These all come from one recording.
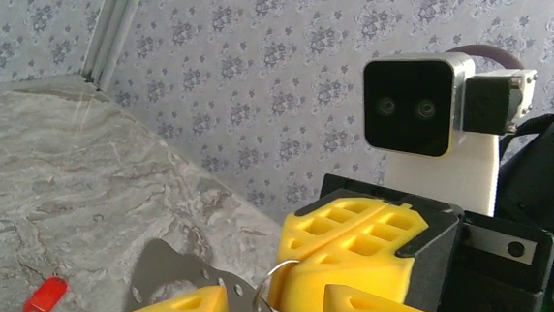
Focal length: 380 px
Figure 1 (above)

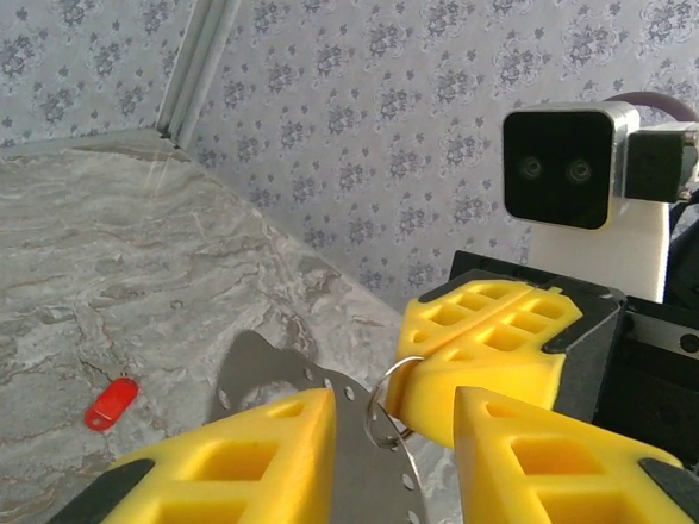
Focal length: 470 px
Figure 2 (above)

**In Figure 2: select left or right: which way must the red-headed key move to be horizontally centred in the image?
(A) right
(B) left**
A

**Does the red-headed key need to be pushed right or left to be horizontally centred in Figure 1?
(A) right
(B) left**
A

